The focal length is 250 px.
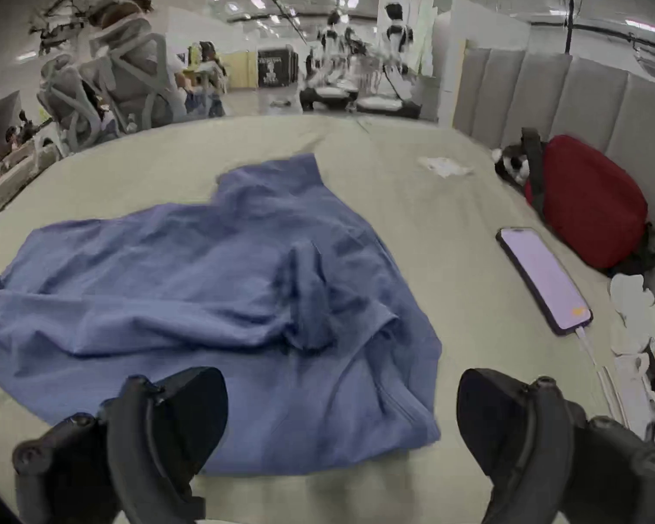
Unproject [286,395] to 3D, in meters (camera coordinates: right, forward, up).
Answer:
(-0.026, 0.134, -0.080)

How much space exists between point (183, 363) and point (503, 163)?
1.949 ft

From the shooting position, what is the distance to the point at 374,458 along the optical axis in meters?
0.11

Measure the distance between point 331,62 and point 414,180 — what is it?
11.288ft

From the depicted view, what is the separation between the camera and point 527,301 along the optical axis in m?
0.19

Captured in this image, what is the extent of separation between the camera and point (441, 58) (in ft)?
6.46

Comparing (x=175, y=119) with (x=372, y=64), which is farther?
(x=372, y=64)

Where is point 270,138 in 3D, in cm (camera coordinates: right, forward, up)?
(-13.4, 51.2, 28.2)

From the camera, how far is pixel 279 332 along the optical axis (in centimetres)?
16.1

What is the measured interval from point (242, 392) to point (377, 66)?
10.958 feet

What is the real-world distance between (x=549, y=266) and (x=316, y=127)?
0.60 meters

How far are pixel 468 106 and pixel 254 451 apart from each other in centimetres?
95.5

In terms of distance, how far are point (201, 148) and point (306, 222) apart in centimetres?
43.2

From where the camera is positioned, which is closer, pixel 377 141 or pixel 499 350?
pixel 499 350

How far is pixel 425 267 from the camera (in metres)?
0.23

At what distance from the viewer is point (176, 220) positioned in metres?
0.23

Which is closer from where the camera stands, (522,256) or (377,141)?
(522,256)

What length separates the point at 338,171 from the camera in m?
0.38

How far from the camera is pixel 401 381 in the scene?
140 mm

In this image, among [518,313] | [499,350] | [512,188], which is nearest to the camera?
[499,350]

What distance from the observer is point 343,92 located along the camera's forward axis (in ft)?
9.49

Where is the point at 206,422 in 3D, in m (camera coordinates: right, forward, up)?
(-0.043, 0.068, -0.056)

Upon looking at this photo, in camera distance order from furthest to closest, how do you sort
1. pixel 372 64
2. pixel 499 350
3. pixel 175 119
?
pixel 372 64 → pixel 175 119 → pixel 499 350
